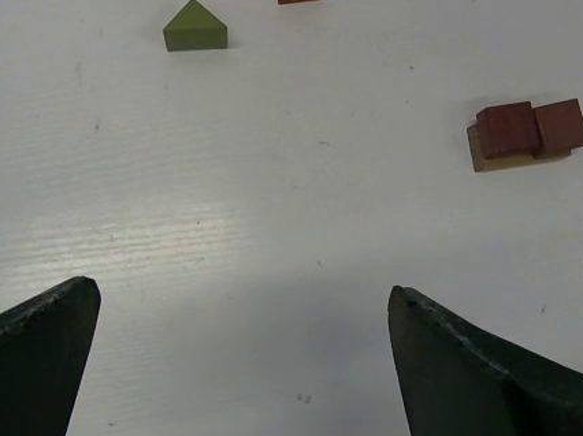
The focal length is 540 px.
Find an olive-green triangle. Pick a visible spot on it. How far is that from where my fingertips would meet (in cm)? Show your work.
Where the fingertips would meet: pixel (239, 295), depth ~ 14.9 cm
Olive-green triangle: pixel (196, 30), depth ~ 31.9 cm
Ahead = object depth - fingertip depth = 31.9 - 14.9 = 17.0 cm
Right of the fingertips ~ -3.3 cm
Down from the fingertips ~ -13.8 cm
Distance = sqrt(ahead**2 + right**2 + down**2) = sqrt(17.0**2 + (-3.3)**2 + (-13.8)**2) = 22.1 cm
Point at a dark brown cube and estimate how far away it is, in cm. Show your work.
Position in the image: (505, 127)
Opposite edges: (478, 135), (537, 126)
Size in pixels = sqrt((537 - 478)**2 + (135 - 126)**2) = 60 px
True size ~ 3.5 cm
Distance = focal length * true size / size in pixels = 540 * 3.5 / 60 = 31.5 cm
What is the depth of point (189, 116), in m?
0.340
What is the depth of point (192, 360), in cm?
32.9
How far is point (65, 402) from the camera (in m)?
0.130
